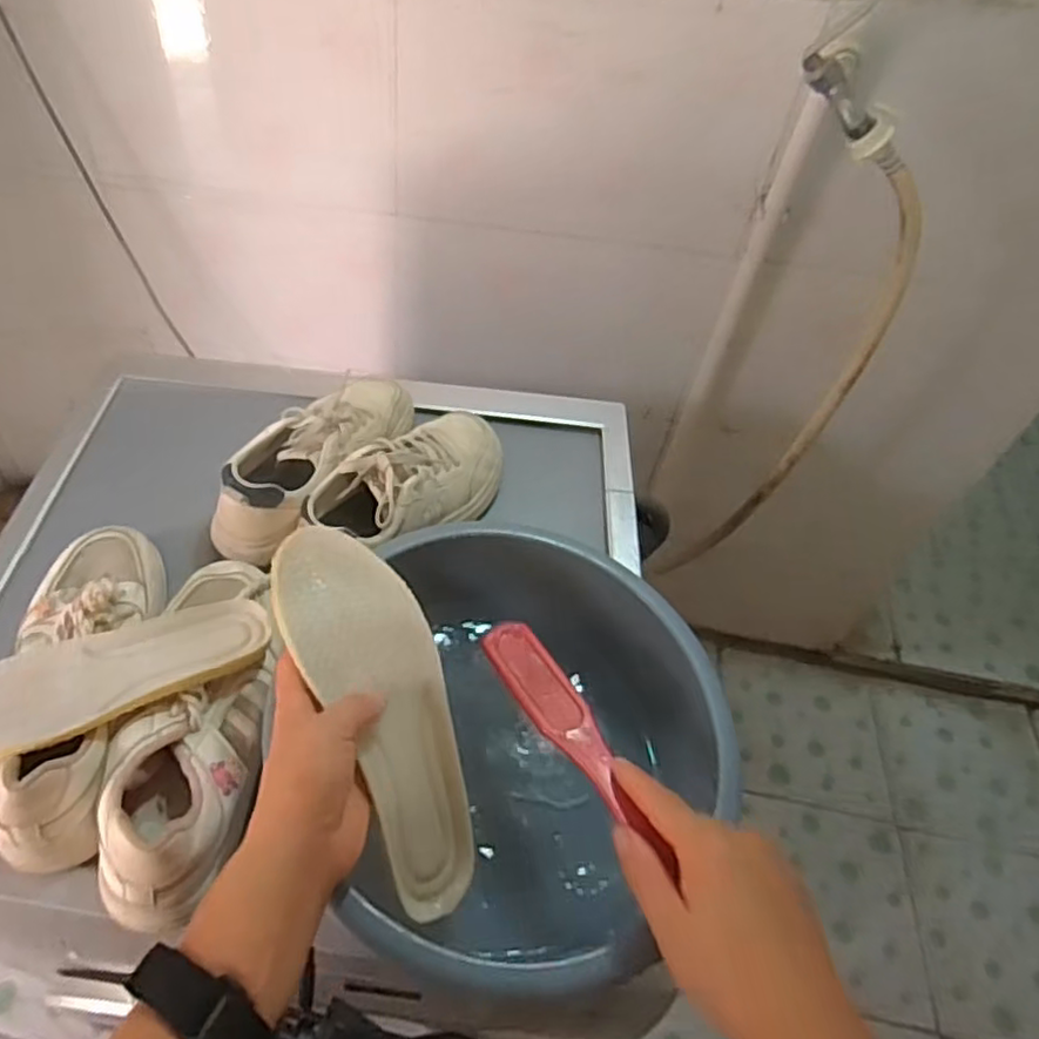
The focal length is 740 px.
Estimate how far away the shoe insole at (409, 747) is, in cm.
46.1
